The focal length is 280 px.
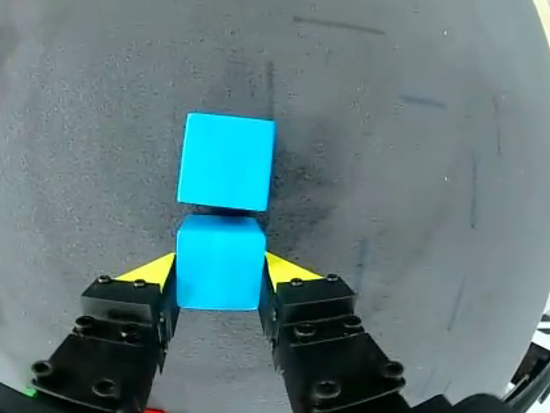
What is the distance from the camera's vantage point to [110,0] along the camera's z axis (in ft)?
0.315

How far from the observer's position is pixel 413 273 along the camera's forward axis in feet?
0.448

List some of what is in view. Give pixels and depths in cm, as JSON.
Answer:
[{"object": "blue cube", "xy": [221, 261], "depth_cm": 9.2}]

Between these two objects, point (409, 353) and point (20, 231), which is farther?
point (409, 353)

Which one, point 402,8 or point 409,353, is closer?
point 402,8

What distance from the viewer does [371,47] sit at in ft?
0.392

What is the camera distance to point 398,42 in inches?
4.79

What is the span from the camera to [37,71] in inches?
3.71

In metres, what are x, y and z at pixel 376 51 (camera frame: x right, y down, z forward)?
(0.056, -0.076, 0.120)

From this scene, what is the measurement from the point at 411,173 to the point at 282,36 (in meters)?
0.094

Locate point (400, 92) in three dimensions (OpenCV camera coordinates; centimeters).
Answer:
(6.7, -5.5, 12.4)

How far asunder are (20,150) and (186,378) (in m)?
0.153

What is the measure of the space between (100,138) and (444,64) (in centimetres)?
19.3

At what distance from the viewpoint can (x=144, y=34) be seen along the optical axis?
0.103m

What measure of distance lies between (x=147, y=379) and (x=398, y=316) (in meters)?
0.133

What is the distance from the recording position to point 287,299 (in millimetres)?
78

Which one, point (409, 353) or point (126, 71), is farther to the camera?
point (409, 353)

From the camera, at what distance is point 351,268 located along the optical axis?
0.427ft
